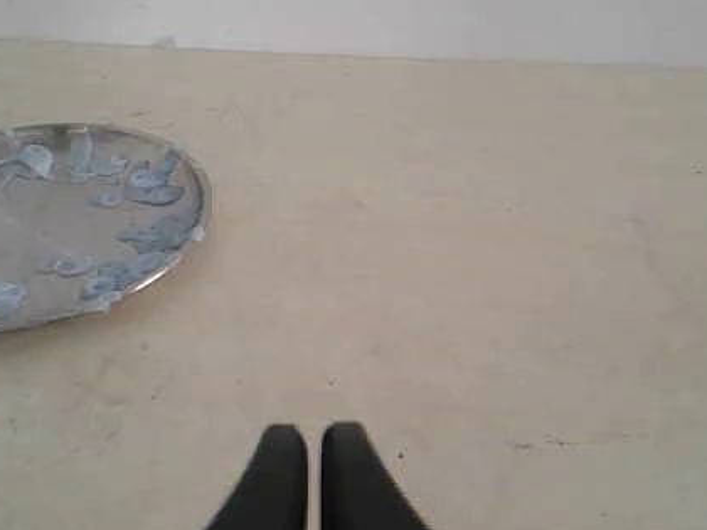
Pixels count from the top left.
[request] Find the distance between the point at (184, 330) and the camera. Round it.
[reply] 40 centimeters.
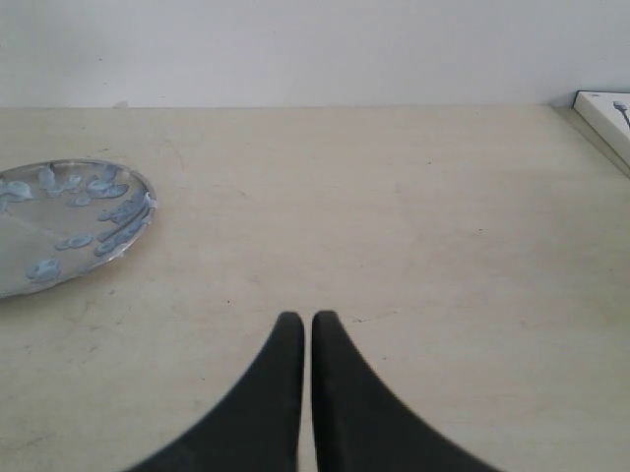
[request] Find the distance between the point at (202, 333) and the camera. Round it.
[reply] 34 centimeters.
